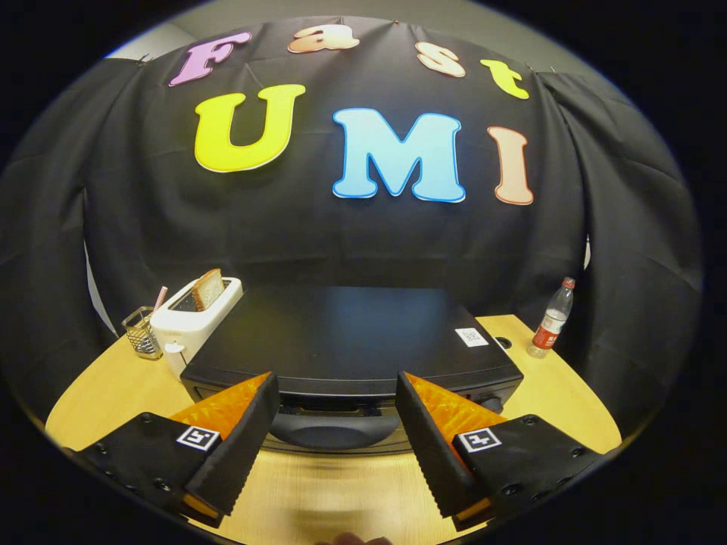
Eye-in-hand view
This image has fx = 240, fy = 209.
In camera coordinates, the toaster oven at <346, 341> has a depth of 23.7 centimeters.
A straight line from pixel <421, 369> to the white toaster at <195, 318> would be 29.0 centimeters long.
Of the two, the plastic bottle at <551, 318> and the white toaster at <195, 318>, the farther is the plastic bottle.
Along the camera's viewing axis, pixel <421, 369> is 20.0 centimeters out.
In the real scene, the toaster oven at <346, 341> and the plastic bottle at <551, 318> are separated by 50.2 centimeters, point to point.
The distance separating pixel <451, 383> and pixel <453, 166> is roughly 61.2 centimeters.
